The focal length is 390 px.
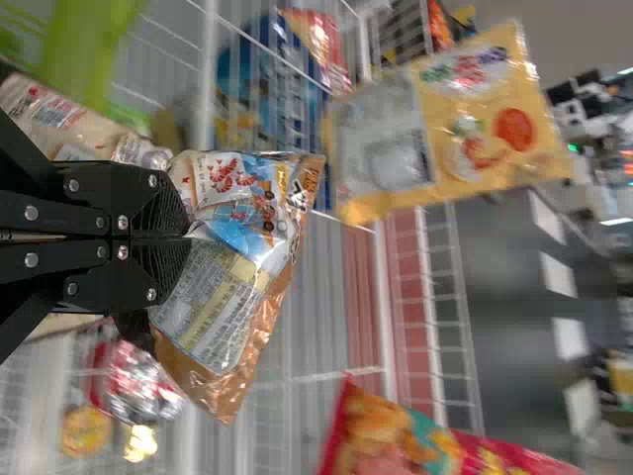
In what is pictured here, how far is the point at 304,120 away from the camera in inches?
19.39

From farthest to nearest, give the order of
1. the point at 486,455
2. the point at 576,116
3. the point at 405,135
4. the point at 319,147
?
the point at 576,116, the point at 319,147, the point at 405,135, the point at 486,455

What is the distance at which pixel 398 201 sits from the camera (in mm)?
419

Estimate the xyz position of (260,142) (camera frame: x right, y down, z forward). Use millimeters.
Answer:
(-76, -116, 490)

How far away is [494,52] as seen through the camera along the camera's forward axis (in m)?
0.397

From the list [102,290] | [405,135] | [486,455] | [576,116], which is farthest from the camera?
[576,116]

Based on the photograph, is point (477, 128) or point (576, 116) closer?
point (477, 128)

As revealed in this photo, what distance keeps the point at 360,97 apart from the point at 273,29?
0.516 ft

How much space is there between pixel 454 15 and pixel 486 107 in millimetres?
1631

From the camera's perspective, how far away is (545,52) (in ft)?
6.191

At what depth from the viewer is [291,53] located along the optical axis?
1.626 ft

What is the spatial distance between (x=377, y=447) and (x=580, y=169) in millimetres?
7824

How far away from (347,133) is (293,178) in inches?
9.78

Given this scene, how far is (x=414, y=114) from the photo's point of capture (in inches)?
15.79

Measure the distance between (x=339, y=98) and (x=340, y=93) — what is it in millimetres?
55

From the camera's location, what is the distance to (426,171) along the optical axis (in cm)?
39.4

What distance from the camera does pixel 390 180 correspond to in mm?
408

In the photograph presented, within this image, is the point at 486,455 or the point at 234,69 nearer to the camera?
the point at 486,455

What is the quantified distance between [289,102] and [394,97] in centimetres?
14.1

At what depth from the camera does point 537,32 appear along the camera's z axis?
1.784 metres

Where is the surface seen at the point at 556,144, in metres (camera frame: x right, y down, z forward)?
(0.222, -0.085, 0.364)

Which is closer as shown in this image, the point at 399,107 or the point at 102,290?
the point at 102,290

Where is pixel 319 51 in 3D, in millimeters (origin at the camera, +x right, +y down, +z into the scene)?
(-1, -244, 517)
